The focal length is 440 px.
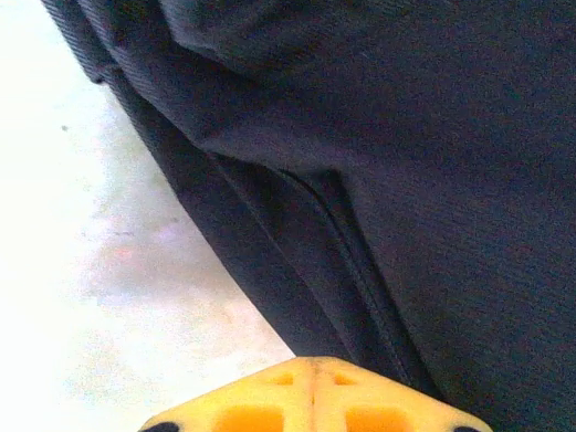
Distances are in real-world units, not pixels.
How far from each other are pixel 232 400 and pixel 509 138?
114 millimetres

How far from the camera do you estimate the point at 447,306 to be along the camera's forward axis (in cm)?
11.2

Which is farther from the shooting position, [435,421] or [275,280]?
[275,280]

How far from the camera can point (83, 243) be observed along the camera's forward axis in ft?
0.484

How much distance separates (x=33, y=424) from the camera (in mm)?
147

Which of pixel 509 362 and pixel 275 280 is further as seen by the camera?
pixel 275 280

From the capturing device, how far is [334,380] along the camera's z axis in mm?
79

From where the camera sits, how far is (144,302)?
0.149 meters

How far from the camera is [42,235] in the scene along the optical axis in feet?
0.482

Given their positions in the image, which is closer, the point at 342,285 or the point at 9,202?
the point at 342,285

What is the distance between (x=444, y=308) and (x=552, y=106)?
0.079m

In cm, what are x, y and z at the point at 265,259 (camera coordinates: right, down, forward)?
(-0.6, 1.3, 13.0)

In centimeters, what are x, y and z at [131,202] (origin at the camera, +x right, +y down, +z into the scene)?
(-5.3, -0.4, 14.8)

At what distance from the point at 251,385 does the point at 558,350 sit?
0.274 ft

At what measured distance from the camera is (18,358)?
5.77 inches

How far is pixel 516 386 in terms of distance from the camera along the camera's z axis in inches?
4.15

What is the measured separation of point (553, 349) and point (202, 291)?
0.349 feet
